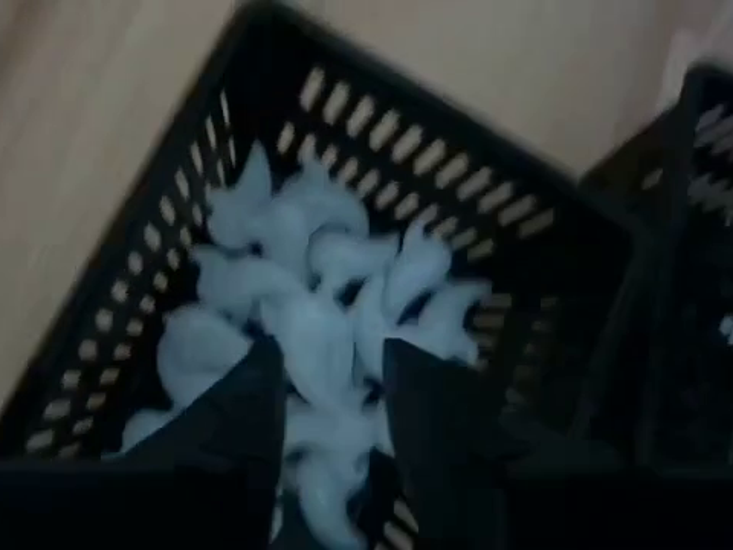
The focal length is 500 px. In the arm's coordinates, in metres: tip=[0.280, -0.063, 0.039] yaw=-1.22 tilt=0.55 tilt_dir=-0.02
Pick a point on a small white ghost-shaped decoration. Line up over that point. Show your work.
Small white ghost-shaped decoration: pixel (202, 349)
Spot straight below the gripper: (309, 365)
Offset right in the picture ≈ -0.030 m
Offset up in the picture ≈ 0.005 m
Picture right, in the arm's axes = (cos(yaw), sin(yaw)) = (cos(-1.22), sin(-1.22)) = (0.344, -0.939)
Picture up, in the arm's axes = (-sin(yaw), cos(yaw)) = (0.939, 0.344)
Move = offset right × picture right + offset up × picture up = -0.030 × (0.344, -0.939) + 0.005 × (0.939, 0.344) = (-0.006, 0.030) m
Goal = tip + move = (0.280, -0.063) + (-0.006, 0.030) = (0.274, -0.033) m
Distance to move = √((-0.006)² + 0.030²) = 0.031 m
Already lined up (within 0.02 m)? 0.031 ≥ 0.02, so no
